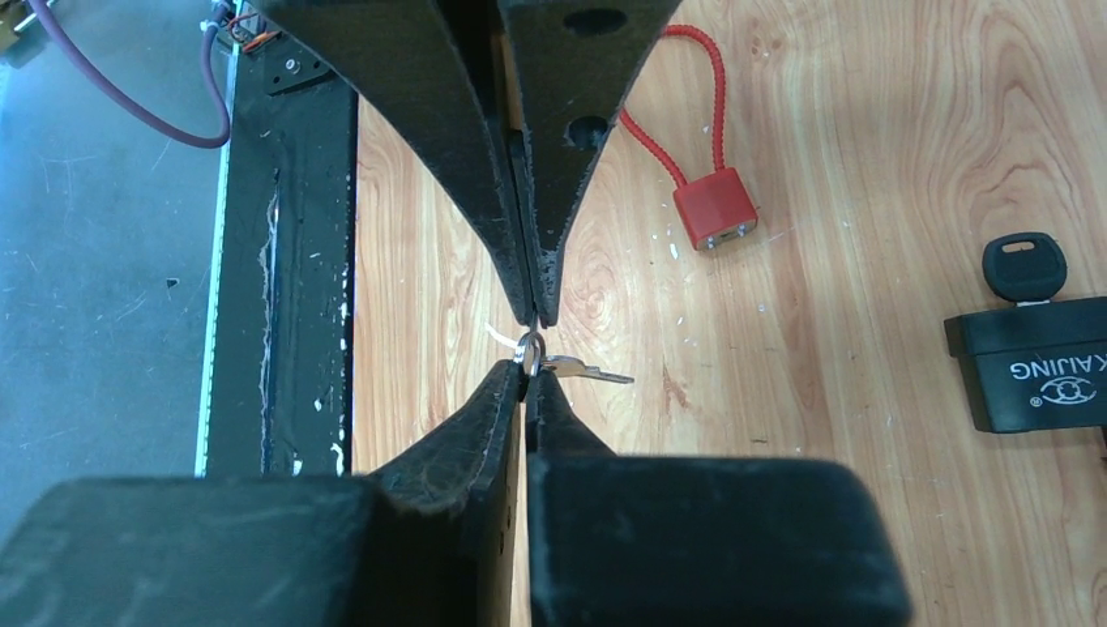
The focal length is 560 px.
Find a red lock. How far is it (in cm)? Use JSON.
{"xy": [713, 201], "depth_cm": 27.8}
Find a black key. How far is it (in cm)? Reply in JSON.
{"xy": [1024, 257], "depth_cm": 22.6}
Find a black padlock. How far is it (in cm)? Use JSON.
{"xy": [1028, 352], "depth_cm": 21.4}
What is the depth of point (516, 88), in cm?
8.1
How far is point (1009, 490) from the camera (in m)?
0.229
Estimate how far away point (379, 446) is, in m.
0.344
